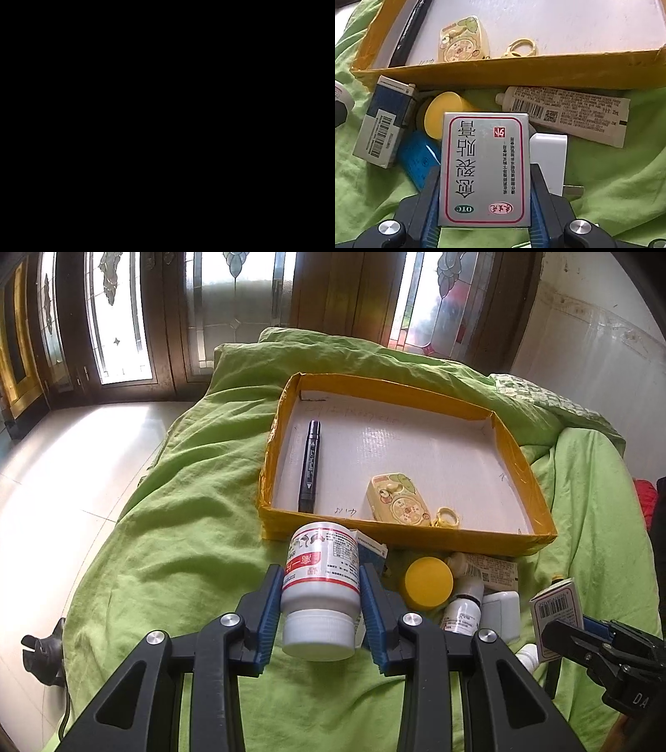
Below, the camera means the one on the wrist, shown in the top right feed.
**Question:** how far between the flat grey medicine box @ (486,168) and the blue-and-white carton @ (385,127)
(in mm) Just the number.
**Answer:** 156

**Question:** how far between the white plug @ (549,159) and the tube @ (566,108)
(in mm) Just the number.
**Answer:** 52

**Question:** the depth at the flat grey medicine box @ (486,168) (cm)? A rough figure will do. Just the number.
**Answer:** 10

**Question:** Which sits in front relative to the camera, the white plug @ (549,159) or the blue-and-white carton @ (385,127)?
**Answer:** white plug

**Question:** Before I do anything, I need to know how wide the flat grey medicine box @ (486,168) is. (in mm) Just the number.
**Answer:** 33

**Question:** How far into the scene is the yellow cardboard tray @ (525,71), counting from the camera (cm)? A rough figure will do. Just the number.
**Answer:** 20

